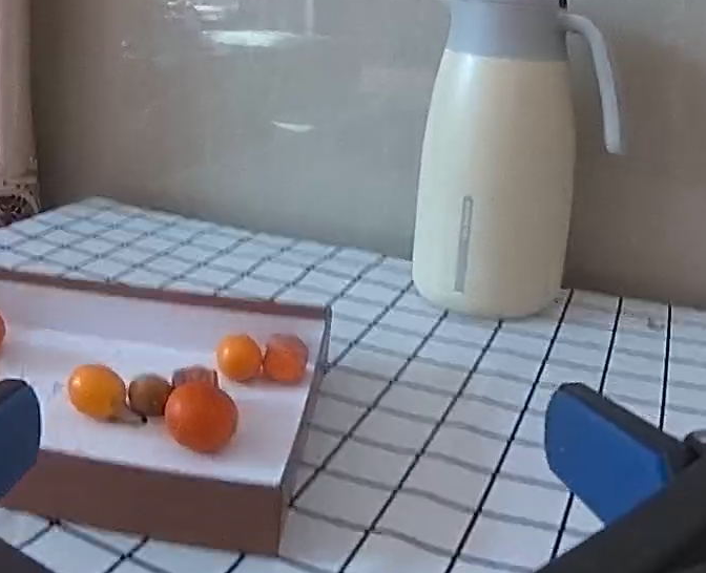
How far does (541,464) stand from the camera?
45.7 centimetres

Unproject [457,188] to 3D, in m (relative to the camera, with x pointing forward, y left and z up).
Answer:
(0.620, -0.084, 0.078)

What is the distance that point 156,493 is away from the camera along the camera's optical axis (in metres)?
0.359

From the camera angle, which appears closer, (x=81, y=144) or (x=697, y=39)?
(x=697, y=39)

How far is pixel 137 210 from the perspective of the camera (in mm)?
880

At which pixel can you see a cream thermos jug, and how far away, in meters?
[499, 153], 0.599 meters

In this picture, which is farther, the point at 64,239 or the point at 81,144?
the point at 81,144

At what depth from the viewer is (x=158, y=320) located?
0.556 metres

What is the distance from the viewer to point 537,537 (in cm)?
39.4

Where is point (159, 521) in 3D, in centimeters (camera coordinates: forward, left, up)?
(36.5, 9.3, -11.7)

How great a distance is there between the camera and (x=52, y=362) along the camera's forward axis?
0.526 meters

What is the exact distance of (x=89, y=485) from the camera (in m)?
0.362

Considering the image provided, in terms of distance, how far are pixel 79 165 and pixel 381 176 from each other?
407 millimetres

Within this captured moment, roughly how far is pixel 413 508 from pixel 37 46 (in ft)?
2.594

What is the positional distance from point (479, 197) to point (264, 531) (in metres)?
0.343

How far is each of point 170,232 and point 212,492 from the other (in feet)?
1.631

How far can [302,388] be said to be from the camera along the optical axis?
0.525 m

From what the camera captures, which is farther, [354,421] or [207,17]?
[207,17]
